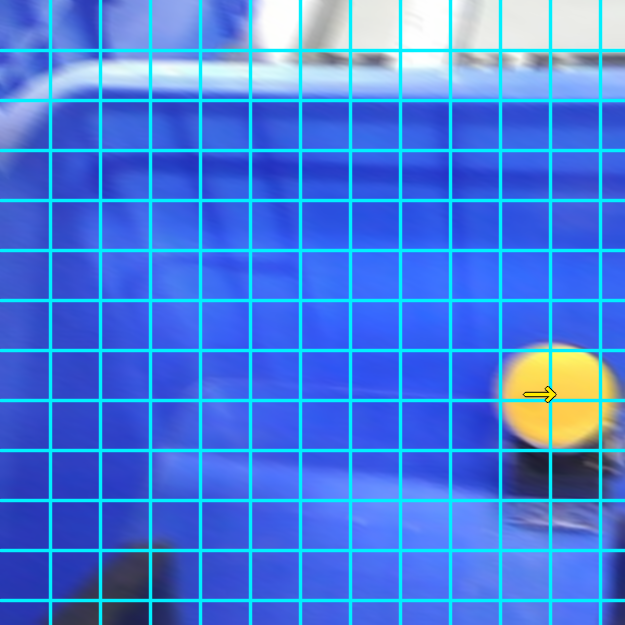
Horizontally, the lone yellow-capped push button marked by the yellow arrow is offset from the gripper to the right.
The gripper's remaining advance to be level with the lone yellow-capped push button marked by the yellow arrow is one hundred seventy-nine millimetres.
